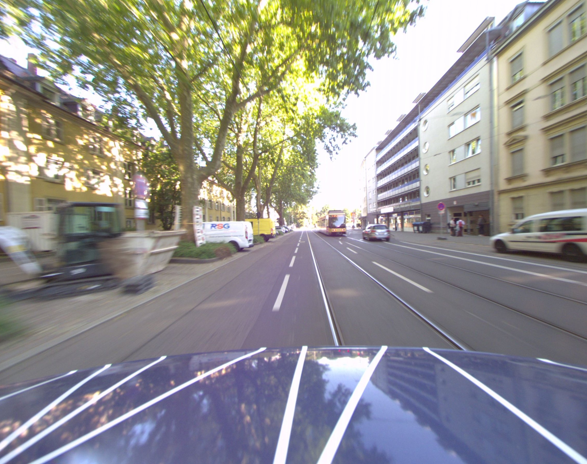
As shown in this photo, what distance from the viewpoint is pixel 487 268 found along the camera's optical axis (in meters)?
7.35

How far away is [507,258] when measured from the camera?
9.06 m

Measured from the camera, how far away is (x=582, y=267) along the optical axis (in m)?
6.89

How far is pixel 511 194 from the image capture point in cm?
1661

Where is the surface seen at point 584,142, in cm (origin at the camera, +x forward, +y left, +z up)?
(1207, -1606, 494)

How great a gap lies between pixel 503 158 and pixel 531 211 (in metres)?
4.68

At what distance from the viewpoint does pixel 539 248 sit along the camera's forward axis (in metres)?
8.39

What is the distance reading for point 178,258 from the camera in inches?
438

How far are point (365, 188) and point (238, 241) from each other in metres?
51.0

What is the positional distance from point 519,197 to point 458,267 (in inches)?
567

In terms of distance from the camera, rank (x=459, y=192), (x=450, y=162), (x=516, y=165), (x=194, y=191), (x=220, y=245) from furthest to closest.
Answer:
1. (x=450, y=162)
2. (x=459, y=192)
3. (x=516, y=165)
4. (x=220, y=245)
5. (x=194, y=191)

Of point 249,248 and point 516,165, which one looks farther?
point 516,165

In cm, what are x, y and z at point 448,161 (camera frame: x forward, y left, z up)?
(2393, -1646, 746)

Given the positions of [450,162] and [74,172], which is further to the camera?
[450,162]

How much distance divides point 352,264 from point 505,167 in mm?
17072

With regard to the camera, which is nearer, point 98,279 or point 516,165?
point 98,279

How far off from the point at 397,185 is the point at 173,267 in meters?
41.9

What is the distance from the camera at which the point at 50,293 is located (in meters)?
5.59

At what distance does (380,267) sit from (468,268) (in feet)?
9.17

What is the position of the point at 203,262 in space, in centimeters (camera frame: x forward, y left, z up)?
(1084, 401, -135)

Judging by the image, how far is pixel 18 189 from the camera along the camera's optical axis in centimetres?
1494

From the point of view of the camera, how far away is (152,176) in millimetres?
28037

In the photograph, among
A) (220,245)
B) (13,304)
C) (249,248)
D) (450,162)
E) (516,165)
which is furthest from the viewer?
(450,162)
